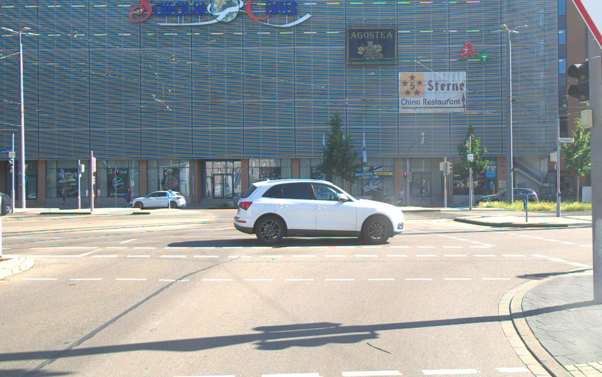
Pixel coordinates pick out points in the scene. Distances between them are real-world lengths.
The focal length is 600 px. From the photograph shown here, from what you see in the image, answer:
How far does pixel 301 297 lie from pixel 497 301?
2755 millimetres

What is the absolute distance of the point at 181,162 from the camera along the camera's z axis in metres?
64.2

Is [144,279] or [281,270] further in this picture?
[281,270]

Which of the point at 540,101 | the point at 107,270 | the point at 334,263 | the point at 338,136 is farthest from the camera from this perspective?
the point at 540,101

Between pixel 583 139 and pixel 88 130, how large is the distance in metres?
49.0

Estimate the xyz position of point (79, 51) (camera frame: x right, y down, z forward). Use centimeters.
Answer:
(-2313, -1366, 6408)

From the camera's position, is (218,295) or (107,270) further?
(107,270)

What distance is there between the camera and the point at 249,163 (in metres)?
63.5

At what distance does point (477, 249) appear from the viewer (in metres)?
14.4

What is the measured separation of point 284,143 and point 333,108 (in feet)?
20.1

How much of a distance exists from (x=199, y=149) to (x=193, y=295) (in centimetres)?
5578

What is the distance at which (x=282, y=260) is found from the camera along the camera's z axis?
40.6 ft

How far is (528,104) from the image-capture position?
61.2 meters

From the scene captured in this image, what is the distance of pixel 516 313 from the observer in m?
7.51

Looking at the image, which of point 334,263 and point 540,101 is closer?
point 334,263

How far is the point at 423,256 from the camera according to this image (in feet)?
42.9

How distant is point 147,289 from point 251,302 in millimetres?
1862

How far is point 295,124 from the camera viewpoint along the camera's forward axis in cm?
6275

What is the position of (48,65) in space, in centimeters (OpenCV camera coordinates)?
(-2921, -1360, 7105)

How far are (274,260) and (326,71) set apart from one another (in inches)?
2041

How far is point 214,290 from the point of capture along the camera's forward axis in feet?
29.4

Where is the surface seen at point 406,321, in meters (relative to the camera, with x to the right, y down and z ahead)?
(1.25, 1.50, 7.08)

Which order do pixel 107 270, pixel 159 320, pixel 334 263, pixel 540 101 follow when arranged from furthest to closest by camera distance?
pixel 540 101, pixel 334 263, pixel 107 270, pixel 159 320
